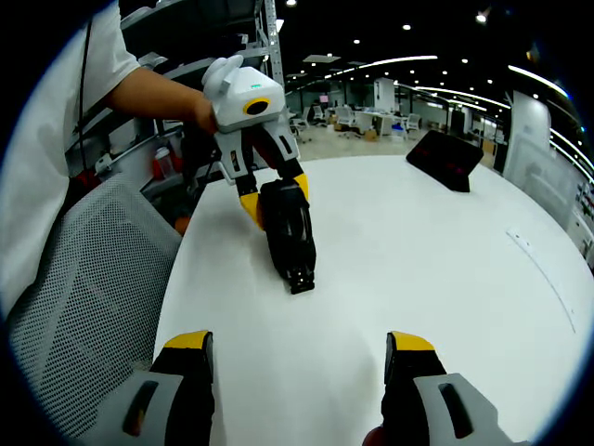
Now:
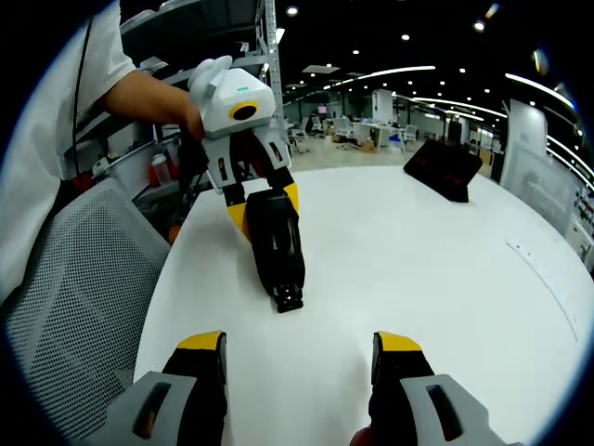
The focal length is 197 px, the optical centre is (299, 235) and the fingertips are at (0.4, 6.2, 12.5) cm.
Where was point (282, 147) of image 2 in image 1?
[291, 140]
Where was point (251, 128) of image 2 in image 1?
[262, 123]
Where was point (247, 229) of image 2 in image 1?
[261, 217]
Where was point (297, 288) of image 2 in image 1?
[309, 271]
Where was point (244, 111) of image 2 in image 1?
[257, 106]
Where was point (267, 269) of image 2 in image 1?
[281, 254]
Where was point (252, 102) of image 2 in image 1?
[264, 98]
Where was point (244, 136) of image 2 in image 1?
[255, 130]
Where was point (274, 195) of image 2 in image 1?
[286, 185]
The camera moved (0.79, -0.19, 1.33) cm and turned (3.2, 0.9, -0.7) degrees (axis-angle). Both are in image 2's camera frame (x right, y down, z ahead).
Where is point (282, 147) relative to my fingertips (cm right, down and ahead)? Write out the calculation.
In image 1: (291, 140)
Lens distortion: small
With the camera's turn undone = (291, 140) rotated by (-3.2, -0.9, 0.7) degrees = (289, 153)
Shift in x = 289 − 282 = 7 px, too small to triangulate
Depth ≈ 20.9 cm
Right of the camera ≈ -2.0 cm
Down from the camera ≈ -10.1 cm
From the fingertips = (right, down, depth) − fingertips = (-2.0, -10.1, 20.9) − (0.4, 6.2, 12.5) = (-2.4, -16.3, 8.4) cm
Would closing now pinch that exact spot? no
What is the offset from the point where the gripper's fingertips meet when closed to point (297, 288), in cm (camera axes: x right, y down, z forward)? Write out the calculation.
In image 1: (309, 271)
Lens distortion: small
With the camera's turn undone = (309, 271) rotated by (-3.2, -0.9, 0.7) degrees = (305, 283)
Shift in x = 305 − 297 = 8 px, too small to triangulate
Depth ≈ 17.8 cm
Right of the camera = (x − centre x) × depth ÷ focal length = (297 − 299) × 17.8 ÷ 197 = -0.2 cm
Down from the camera = (y − centre y) × depth ÷ focal length = (288 − 235) × 17.8 ÷ 197 = 4.8 cm
From the fingertips = (right, down, depth) − fingertips = (-0.2, 4.8, 17.8) − (0.4, 6.2, 12.5) = (-0.6, -1.4, 5.3) cm
Would closing now pinch that exact spot? no
